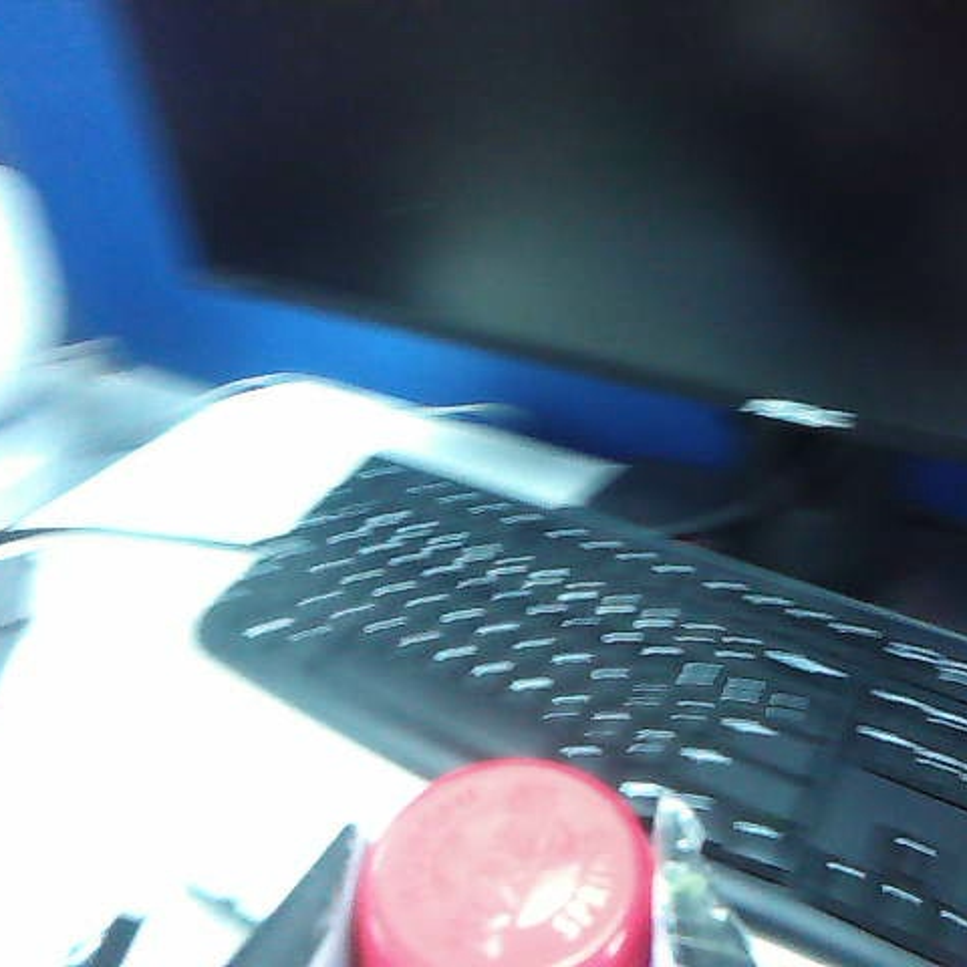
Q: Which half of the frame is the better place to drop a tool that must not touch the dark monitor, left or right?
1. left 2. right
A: 1.
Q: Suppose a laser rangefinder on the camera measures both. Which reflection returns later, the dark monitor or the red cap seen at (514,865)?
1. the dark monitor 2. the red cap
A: 1.
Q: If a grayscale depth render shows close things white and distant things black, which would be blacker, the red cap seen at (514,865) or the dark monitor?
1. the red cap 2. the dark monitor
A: 2.
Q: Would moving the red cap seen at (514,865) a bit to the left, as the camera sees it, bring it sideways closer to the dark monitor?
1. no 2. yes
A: 1.
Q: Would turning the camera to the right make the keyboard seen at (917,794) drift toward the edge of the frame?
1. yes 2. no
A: 2.
